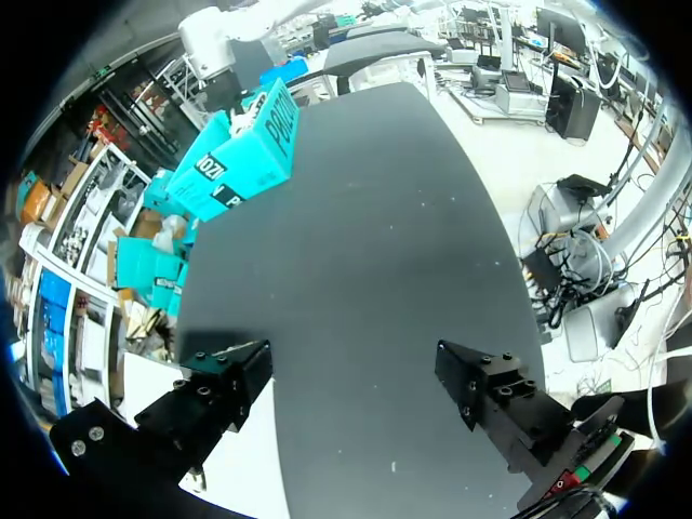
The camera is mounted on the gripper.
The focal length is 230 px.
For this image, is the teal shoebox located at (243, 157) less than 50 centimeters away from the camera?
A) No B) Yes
B) Yes
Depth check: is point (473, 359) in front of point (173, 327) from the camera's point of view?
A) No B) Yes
B) Yes
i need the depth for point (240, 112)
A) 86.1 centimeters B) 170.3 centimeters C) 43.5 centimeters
C) 43.5 centimeters
